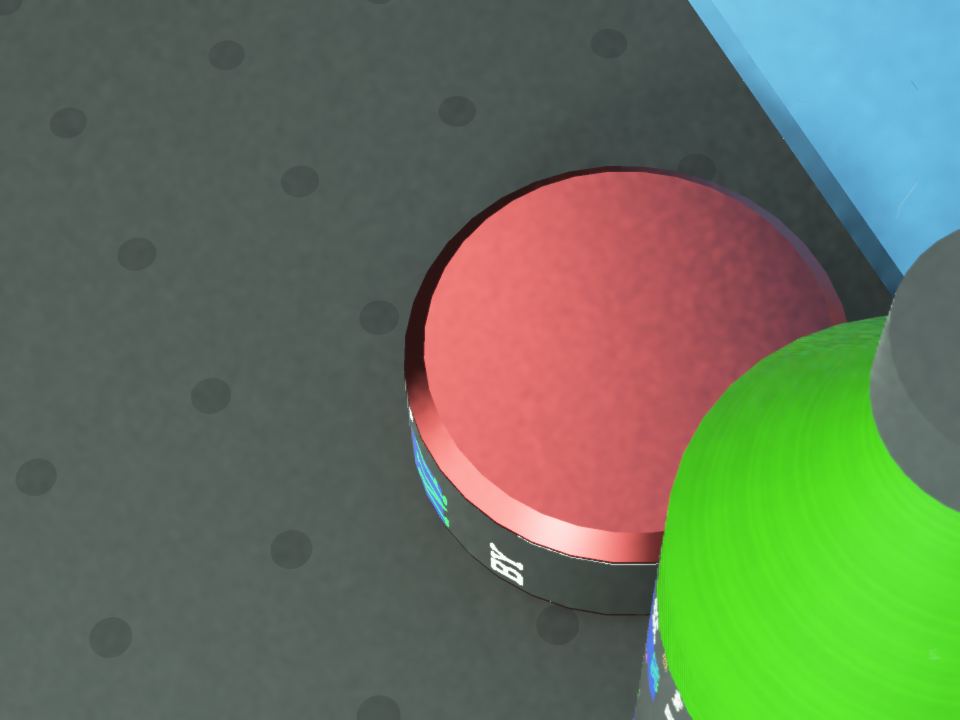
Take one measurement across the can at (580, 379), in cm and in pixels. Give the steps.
Real span ≈ 8.6 cm
Edges: (466, 549), (714, 182)
Span in pixels = √((714 - 466)² + (549 - 182)²) = 443 px
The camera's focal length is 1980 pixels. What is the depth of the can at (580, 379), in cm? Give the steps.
Depth = focal length × real span / span in pixels = 1980 × 8.6 / 443 = 38.4 cm
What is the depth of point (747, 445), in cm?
24.3
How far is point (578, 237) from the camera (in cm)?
38.2
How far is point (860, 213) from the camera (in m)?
0.412
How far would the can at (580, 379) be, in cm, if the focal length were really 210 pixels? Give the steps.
Depth = focal length × real span / span in pixels = 210 × 8.6 / 443 = 4.1 cm
